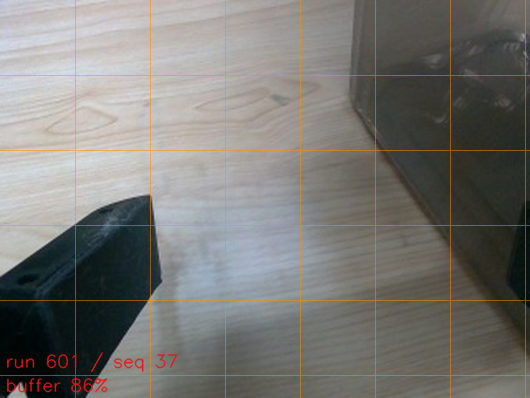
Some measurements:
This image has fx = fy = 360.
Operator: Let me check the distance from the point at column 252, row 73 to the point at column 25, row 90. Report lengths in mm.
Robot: 115mm
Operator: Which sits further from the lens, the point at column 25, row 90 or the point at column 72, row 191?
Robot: the point at column 25, row 90
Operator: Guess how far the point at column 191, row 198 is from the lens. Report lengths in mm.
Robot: 157mm
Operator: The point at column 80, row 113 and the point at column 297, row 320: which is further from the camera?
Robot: the point at column 80, row 113
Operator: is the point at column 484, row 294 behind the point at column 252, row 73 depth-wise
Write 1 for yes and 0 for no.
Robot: 0
